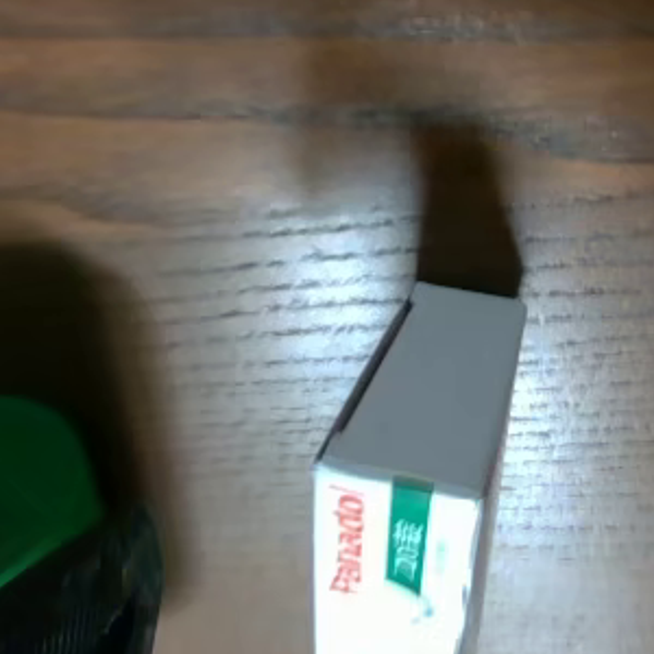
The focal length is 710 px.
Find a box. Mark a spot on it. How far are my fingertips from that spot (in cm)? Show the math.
Where the fingertips would meet: pixel (401, 555), depth ≈ 9.5 cm
Box: pixel (413, 450), depth ≈ 9.5 cm
Forward = object depth - fingertip depth = 9.5 - 9.5 = 0.0 cm
Right of the fingertips ≈ 0.1 cm
Down from the fingertips ≈ -1.4 cm
Straight-line distance = √(forward² + right² + down²) = √(0.0² + 0.1² + (-1.4)²) = 1.4 cm
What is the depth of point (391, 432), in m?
0.10
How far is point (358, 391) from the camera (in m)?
0.11
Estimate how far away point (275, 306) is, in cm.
14.2
